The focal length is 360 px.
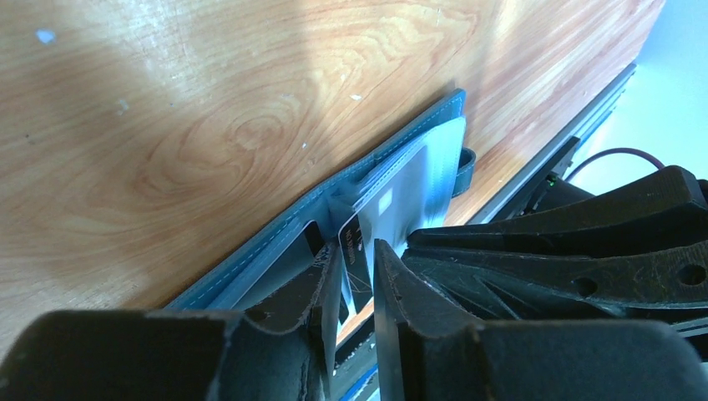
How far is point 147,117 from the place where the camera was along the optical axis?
7.8 cm

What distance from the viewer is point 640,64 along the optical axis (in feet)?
1.764

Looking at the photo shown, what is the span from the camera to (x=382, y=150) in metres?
0.143

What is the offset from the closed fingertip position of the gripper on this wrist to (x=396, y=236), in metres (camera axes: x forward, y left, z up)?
(0.026, -0.019, 0.002)

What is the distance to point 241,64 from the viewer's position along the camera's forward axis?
8.7 cm

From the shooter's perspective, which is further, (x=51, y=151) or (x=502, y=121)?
(x=502, y=121)

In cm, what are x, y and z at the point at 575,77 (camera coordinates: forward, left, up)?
(31.2, -18.8, 11.1)

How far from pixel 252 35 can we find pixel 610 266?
150 millimetres

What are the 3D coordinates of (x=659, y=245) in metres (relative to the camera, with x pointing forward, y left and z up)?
(0.149, -0.125, -0.017)

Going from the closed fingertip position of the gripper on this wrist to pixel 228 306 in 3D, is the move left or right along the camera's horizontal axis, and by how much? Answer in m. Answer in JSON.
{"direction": "left", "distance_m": 0.041}

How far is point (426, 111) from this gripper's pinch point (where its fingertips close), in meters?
0.064

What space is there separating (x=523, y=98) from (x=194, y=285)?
0.230 m

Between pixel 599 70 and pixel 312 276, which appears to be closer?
pixel 312 276

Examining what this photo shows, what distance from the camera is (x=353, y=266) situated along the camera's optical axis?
0.153m

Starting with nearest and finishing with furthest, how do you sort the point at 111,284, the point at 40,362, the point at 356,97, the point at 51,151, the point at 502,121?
1. the point at 40,362
2. the point at 51,151
3. the point at 111,284
4. the point at 356,97
5. the point at 502,121

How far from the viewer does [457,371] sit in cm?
3.7

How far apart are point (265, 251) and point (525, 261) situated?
0.367ft

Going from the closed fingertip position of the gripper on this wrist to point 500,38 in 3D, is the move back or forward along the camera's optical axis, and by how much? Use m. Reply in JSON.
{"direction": "forward", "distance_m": 0.028}

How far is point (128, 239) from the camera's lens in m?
0.089

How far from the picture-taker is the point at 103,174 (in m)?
0.077

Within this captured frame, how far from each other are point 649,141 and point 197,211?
0.716 m

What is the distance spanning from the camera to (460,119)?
160 mm

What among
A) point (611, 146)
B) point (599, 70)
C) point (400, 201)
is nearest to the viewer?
point (400, 201)

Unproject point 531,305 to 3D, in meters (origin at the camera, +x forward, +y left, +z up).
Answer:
(0.163, -0.078, -0.046)

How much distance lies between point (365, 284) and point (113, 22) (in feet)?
0.437

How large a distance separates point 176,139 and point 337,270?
0.200ft

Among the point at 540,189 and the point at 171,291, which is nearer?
the point at 171,291
